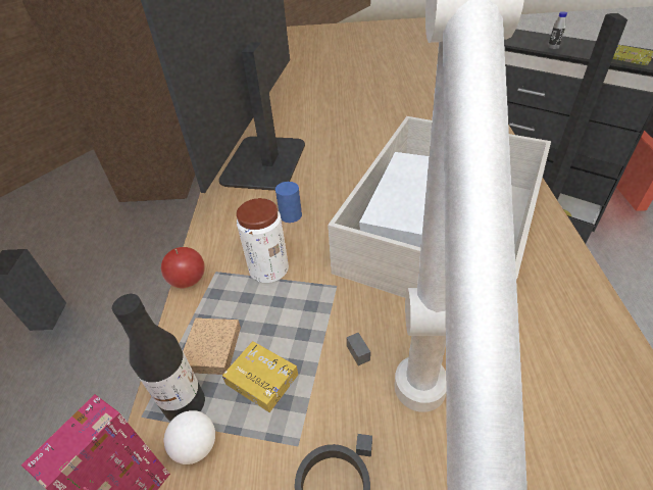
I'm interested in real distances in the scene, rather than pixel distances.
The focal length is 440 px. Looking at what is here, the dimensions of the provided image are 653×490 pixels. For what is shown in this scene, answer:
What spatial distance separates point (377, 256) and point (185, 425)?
37.6cm

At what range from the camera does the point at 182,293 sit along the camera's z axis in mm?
798

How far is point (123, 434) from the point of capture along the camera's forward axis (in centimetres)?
46.9

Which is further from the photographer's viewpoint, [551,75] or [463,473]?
[551,75]

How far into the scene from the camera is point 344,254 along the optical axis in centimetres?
76.1

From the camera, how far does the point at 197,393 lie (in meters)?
0.614

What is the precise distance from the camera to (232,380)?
636 millimetres

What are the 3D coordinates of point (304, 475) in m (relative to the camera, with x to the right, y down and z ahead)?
(-0.028, 0.289, 0.552)

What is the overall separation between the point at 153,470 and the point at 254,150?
780 mm

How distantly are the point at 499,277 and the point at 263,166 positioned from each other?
0.869 m

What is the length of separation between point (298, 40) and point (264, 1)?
769 mm

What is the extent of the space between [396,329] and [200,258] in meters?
0.366

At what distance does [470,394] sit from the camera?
0.809 ft

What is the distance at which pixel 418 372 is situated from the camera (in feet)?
1.877

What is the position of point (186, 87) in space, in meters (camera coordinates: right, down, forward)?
(-0.220, -0.247, 0.688)

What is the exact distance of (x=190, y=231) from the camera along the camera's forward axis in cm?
92.2

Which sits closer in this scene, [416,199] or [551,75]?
[416,199]

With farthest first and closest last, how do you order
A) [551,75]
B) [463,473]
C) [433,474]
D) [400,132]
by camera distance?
[551,75]
[400,132]
[433,474]
[463,473]

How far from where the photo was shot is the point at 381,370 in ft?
2.181

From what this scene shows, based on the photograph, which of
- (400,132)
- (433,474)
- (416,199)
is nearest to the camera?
(433,474)

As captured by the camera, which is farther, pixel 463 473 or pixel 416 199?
pixel 416 199

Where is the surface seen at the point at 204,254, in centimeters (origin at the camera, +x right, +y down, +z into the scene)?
(-24.1, 1.9, 86.8)

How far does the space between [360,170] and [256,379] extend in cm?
58.3
